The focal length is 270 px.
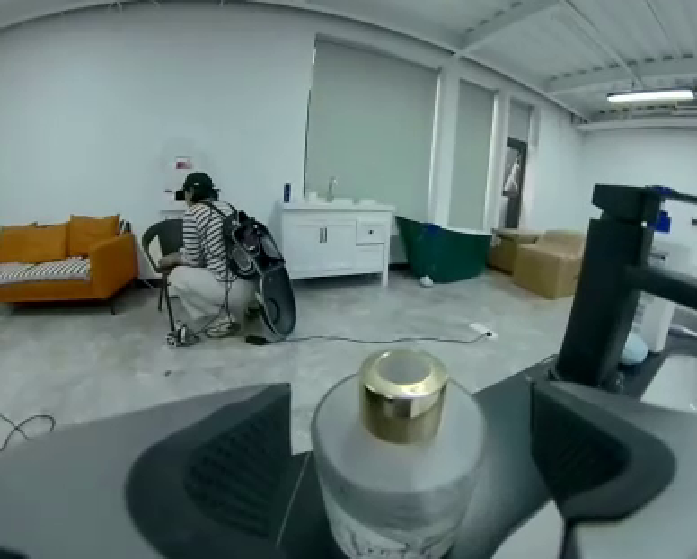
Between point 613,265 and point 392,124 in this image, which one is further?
point 392,124

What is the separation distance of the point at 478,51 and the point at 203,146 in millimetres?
3056

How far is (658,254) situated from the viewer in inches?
7.02

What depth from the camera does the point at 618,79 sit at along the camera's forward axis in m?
1.630

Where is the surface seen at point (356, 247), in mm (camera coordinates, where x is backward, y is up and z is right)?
(-2355, 279, 65)

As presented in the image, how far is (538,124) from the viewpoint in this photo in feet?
9.785

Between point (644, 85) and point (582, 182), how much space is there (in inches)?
84.92

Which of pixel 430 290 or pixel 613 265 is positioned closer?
pixel 613 265

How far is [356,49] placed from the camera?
2.275m

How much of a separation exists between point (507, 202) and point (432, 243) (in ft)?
7.256

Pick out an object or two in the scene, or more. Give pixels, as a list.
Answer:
- gold-capped bottle [399, 468]

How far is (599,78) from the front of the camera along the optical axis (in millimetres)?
1852

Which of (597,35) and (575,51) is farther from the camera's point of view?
(575,51)

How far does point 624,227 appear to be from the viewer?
13.3 cm

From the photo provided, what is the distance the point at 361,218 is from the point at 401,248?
2.485 ft

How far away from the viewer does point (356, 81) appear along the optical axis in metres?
2.394

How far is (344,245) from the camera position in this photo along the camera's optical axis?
2.323 m

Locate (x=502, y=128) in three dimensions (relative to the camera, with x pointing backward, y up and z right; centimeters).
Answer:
(-288.4, 203.1, 196.1)
